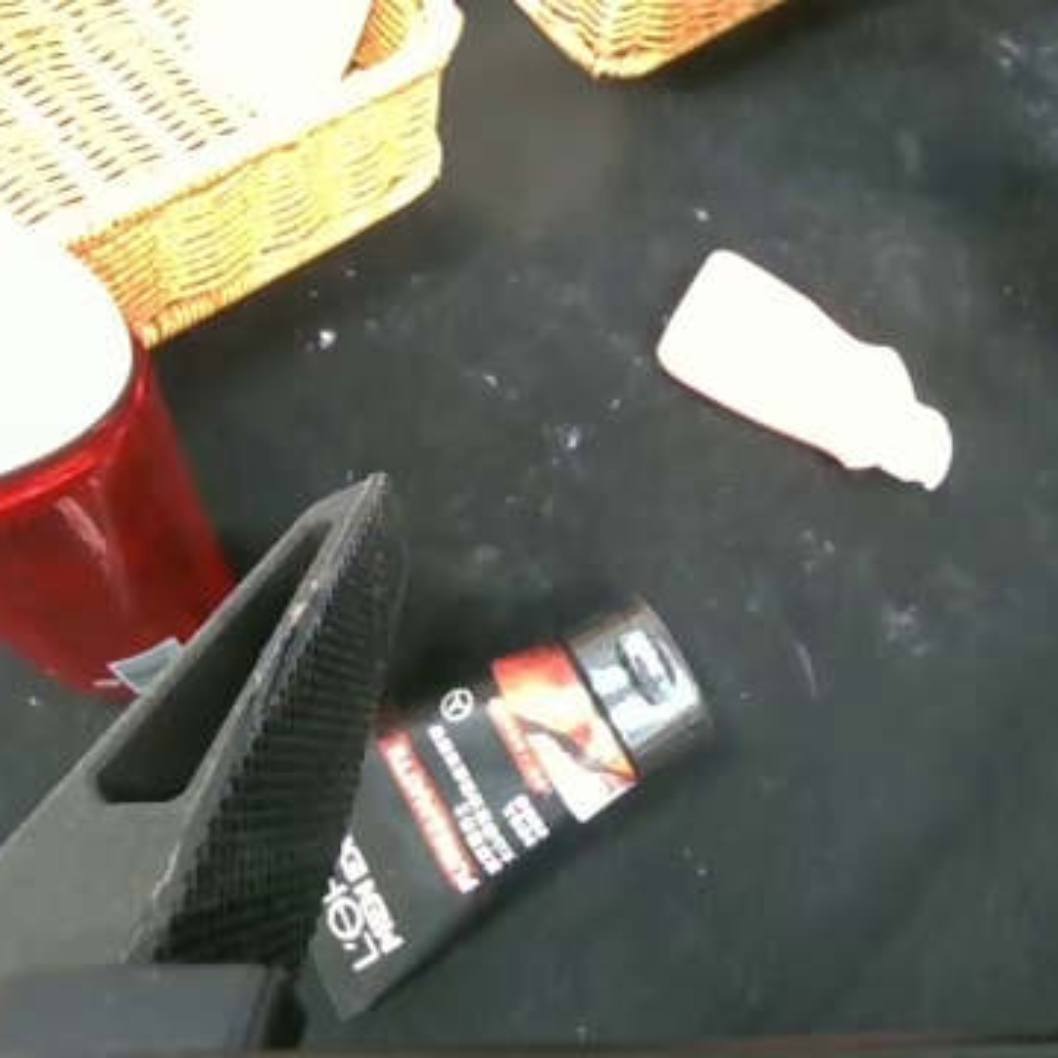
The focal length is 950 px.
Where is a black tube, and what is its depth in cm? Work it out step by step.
Position in the image: (501, 762)
Opposite edges: (410, 706), (528, 852)
Size in the image = sqrt((528 - 410)**2 + (852 - 706)**2) = 188 px
Real size ~ 5.2 cm
Distance from the camera = focal length * real size / size in the image = 950 * 5.2 / 188 = 26.3 cm
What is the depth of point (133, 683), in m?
0.254
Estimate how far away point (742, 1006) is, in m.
0.283
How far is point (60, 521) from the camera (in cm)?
16.4
